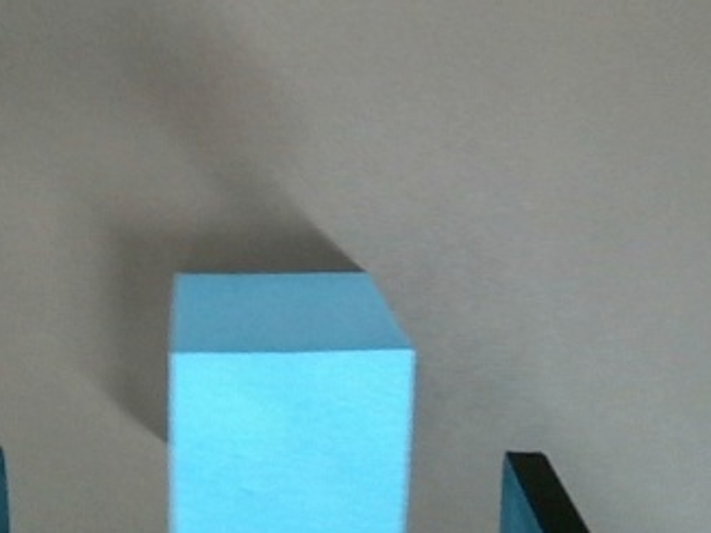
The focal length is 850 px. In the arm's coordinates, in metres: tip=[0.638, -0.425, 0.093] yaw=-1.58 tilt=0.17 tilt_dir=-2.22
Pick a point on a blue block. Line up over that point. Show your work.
Blue block: at (290, 416)
Where the gripper would land: (241, 411)
Error right in the picture: about 0.011 m
Error up in the picture: about -0.003 m
Picture right, in the arm's axes = (cos(yaw), sin(yaw)) = (cos(-1.58), sin(-1.58)) = (-0.009, -1.000)
Picture up, in the arm's axes = (-sin(yaw), cos(yaw)) = (1.000, -0.009)
Move = error right * picture right + error up * picture up = 0.011 * (-0.009, -1.000) + (-0.003) * (1.000, -0.009) = (-0.003, -0.011) m
Goal = tip + move = (0.638, -0.425) + (-0.003, -0.011) = (0.635, -0.436) m
Length of the move = sqrt((-0.003)^2 + (-0.011)^2) = 0.011 m
Already lined up (within 0.02 m)? 0.011 < 0.02, so yes
